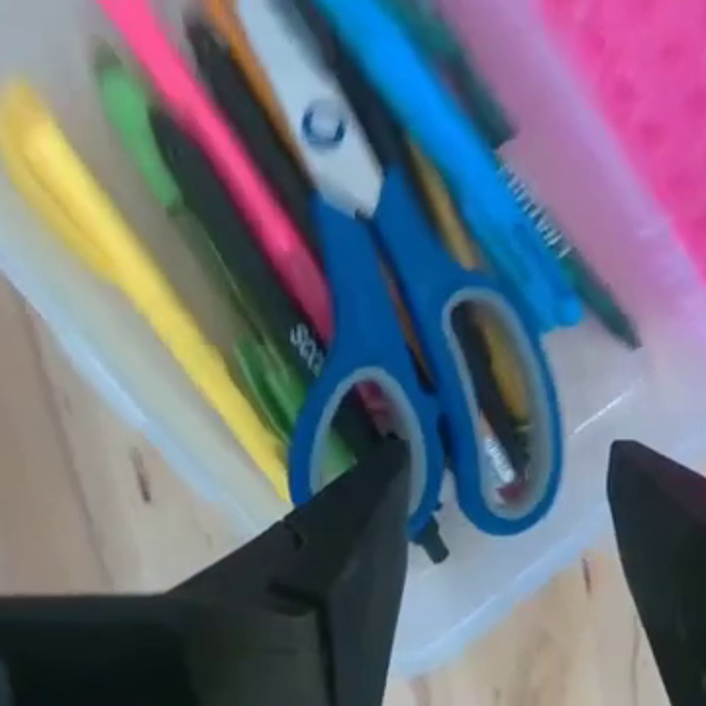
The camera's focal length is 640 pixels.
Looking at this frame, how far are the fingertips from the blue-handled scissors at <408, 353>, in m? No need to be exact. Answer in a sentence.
Measured at the fingertips, my distance to the blue-handled scissors at <408, 353> is 0.06 meters.
